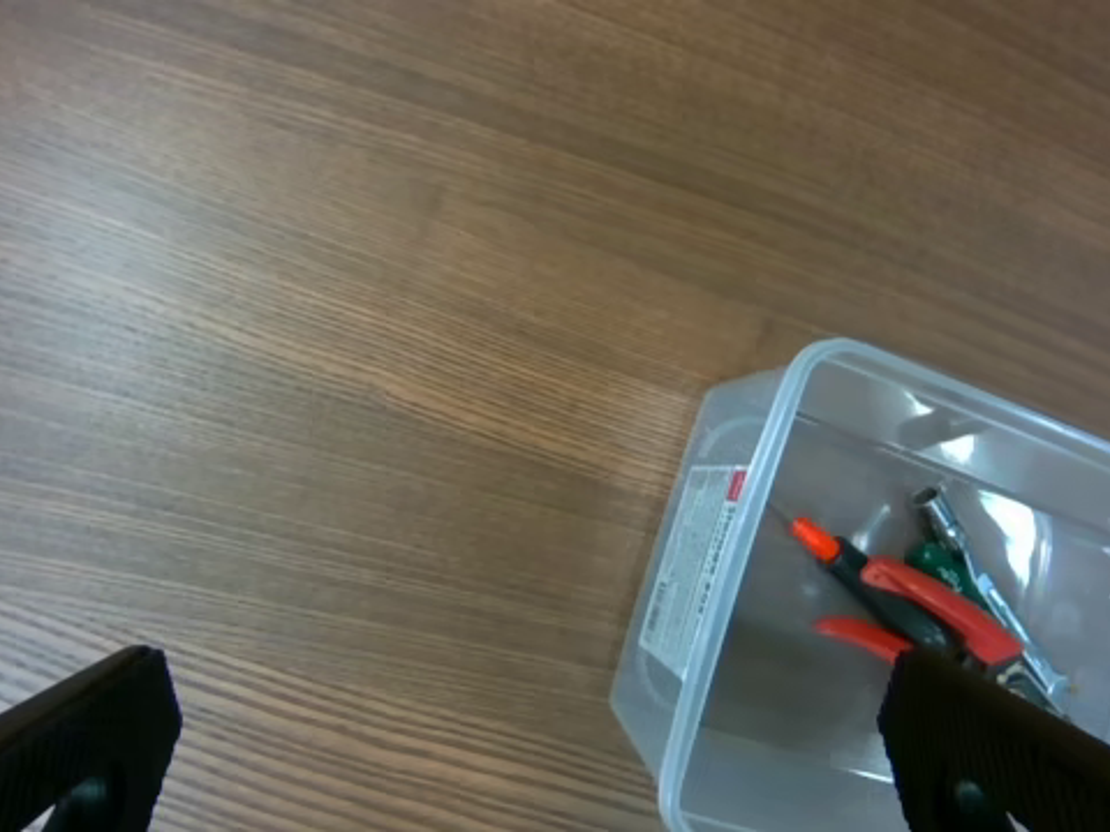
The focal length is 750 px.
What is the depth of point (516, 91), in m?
0.345
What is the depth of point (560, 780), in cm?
34.3
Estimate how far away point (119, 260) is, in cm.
31.0
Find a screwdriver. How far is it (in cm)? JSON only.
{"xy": [900, 615], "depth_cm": 35.4}
